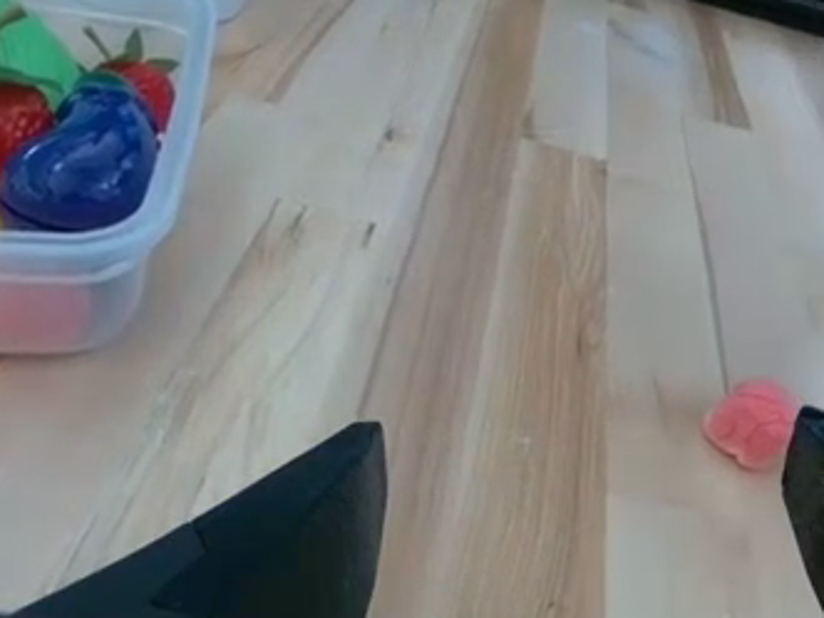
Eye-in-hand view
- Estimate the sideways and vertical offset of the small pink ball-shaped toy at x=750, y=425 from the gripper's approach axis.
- Right: 6.7 centimeters, then down: 6.5 centimeters.
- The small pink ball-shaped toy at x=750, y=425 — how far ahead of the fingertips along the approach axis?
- 13.2 centimeters.
